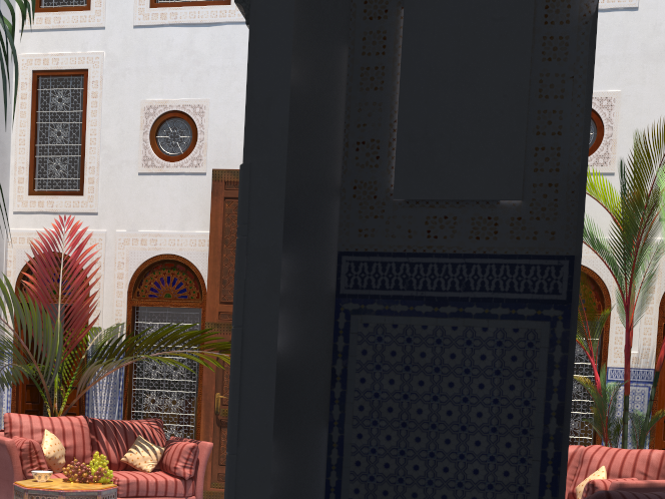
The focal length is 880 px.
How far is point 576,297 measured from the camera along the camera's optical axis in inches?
66.0

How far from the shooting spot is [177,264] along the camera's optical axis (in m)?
6.85

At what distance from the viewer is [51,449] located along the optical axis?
17.0 ft

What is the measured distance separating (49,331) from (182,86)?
7.54 feet

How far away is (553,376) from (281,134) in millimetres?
702

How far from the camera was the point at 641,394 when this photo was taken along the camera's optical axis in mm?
6078

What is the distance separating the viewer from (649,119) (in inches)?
252

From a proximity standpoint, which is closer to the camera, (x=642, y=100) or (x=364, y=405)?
(x=364, y=405)

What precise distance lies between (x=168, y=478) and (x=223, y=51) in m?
3.31

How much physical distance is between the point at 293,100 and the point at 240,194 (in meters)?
0.40

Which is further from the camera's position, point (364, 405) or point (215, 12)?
point (215, 12)

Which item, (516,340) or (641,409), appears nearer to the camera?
(516,340)

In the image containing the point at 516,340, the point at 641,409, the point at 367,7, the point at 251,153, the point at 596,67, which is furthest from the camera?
the point at 596,67

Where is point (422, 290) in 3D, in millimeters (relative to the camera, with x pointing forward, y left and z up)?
(1822, -183, -83)

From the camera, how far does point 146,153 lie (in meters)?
7.01

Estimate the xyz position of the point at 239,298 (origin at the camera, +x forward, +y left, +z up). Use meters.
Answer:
(1.59, 0.17, -0.09)

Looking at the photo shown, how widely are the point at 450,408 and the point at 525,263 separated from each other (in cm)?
32

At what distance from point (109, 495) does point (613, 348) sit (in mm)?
3578

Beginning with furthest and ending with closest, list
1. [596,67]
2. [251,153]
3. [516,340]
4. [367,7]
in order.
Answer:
[596,67] > [367,7] > [516,340] > [251,153]

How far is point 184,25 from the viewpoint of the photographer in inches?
281

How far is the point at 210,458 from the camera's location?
6.42 meters

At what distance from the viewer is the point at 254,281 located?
1591mm

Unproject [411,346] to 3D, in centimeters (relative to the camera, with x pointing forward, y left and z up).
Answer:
(181, -16, -20)
